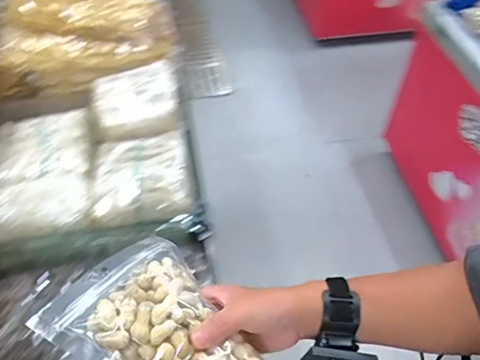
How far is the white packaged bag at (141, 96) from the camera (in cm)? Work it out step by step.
Opposite edges: (91, 116), (178, 92)
Physical size ≈ 19.6 cm
Apparent size = √((178 − 91)² + (116 − 92)²) = 90 px
Focal length ≈ 450 px
Depth = focal length × physical size ÷ apparent size = 450 × 19.6 ÷ 90 = 98.0 cm
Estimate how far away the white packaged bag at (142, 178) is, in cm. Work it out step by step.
Opposite edges: (93, 178), (192, 178)
Physical size ≈ 19.4 cm
Apparent size = 192 − 93 = 99 px
Depth = focal length × physical size ÷ apparent size = 450 × 19.4 ÷ 99 = 88.2 cm
